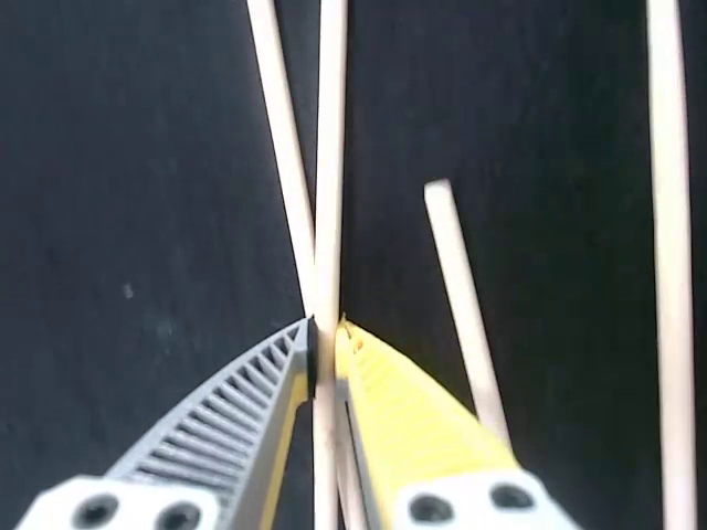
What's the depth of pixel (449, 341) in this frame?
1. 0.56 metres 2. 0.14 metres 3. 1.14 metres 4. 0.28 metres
2
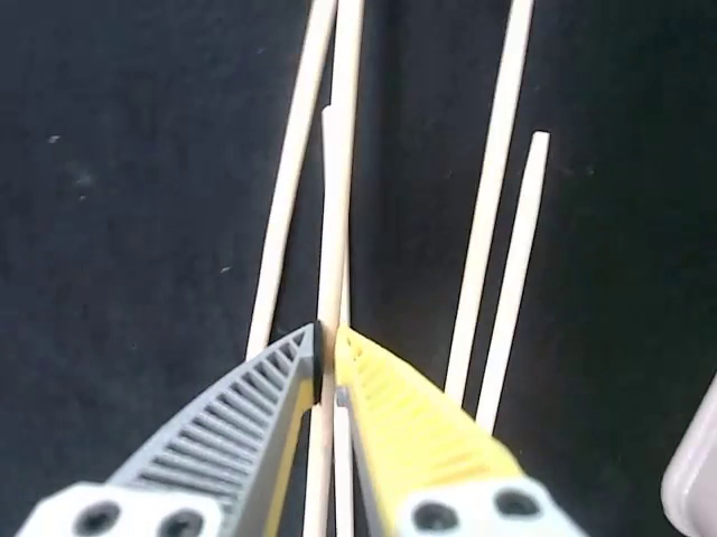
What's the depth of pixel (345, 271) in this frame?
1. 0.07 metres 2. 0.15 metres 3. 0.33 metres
2
